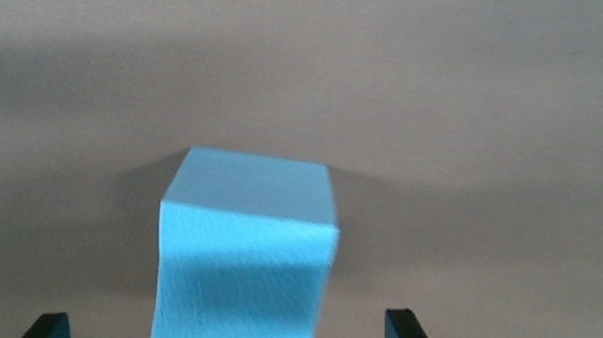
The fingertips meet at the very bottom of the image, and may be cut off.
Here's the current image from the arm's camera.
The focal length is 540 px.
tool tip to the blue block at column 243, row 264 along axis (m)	0.005
